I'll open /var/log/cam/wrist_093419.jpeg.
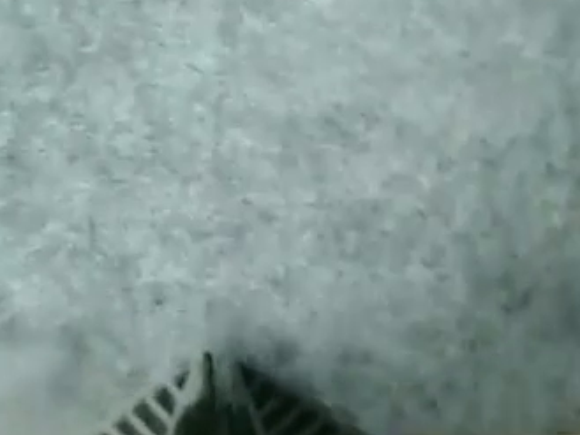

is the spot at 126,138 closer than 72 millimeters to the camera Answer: No.
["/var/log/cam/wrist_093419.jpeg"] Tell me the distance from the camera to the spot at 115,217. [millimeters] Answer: The spot at 115,217 lies at roughly 152 millimeters from the camera.
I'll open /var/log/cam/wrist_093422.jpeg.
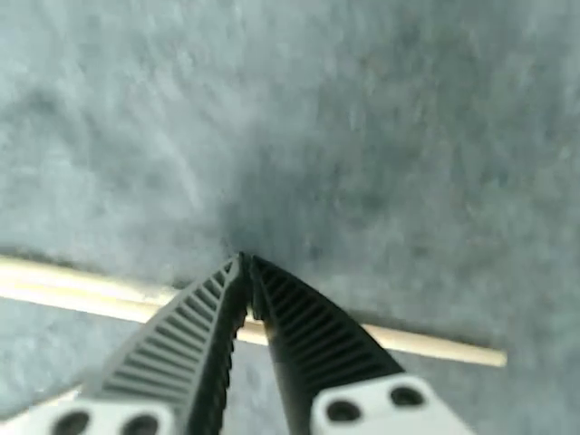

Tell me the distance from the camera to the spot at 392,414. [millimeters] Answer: The spot at 392,414 lies at roughly 71 millimeters from the camera.
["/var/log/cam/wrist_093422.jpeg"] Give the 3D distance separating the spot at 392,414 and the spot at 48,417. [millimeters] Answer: Straight-line distance, the spot at 392,414 to the spot at 48,417: 60 millimeters.
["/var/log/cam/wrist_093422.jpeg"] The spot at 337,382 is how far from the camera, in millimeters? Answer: As far as I can tell, the spot at 337,382 is 83 millimeters from the camera.
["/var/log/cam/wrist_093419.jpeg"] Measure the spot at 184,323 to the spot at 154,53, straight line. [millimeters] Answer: Straight-line distance, the spot at 184,323 to the spot at 154,53: 51 millimeters.
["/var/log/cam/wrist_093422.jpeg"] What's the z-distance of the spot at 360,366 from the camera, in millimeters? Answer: The depth of the spot at 360,366 is 86 millimeters.
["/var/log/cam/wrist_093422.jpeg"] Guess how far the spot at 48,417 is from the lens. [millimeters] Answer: The photo places the spot at 48,417 at a depth of 72 millimeters.
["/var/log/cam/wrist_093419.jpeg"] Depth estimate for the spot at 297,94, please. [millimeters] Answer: Looking through the camera, the spot at 297,94 is about 152 millimeters away.
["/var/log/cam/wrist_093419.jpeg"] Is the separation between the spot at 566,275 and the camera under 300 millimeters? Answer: Yes.
